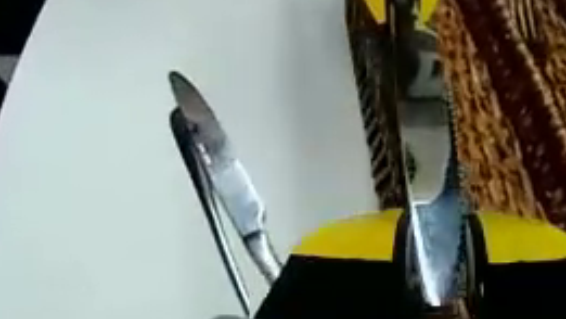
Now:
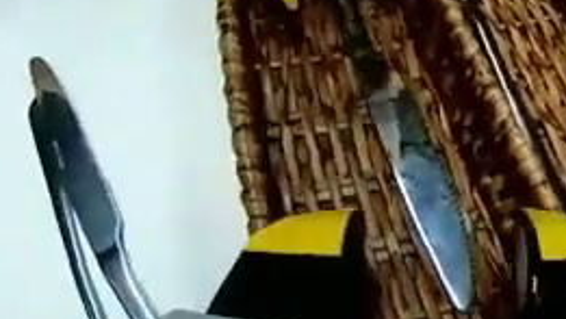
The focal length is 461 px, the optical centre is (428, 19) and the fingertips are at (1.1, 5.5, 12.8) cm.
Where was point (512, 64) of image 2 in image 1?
out of view
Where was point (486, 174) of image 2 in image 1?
[548, 190]
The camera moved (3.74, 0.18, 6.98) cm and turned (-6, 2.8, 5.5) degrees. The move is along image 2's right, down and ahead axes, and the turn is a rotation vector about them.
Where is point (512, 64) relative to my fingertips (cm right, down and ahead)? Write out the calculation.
Match in image 1: out of view, so can't triangulate
Depth by eye: about 21.3 cm
Right of the camera = (x - centre x) * depth / focal length = (512 - 428) * 21.3 / 461 = 3.9 cm
Down from the camera = (y - centre y) * depth / focal length = (64 - 19) * 21.3 / 461 = 2.1 cm
Offset = (right, down, depth) - fingertips = (3.9, 2.1, 21.3) - (1.1, 5.5, 12.8) = (2.8, -3.4, 8.5) cm
Between the fingers? no
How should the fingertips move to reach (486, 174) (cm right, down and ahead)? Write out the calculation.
Match in image 1: (548, 190)
Lens distortion: too large to triangulate
Depth by eye: about 16.0 cm
Right of the camera: about 2.1 cm
Down from the camera: about 5.7 cm
Offset = (right, down, depth) - fingertips = (2.1, 5.7, 16.0) - (1.1, 5.5, 12.8) = (1.0, 0.2, 3.2) cm
Between the fingers? no
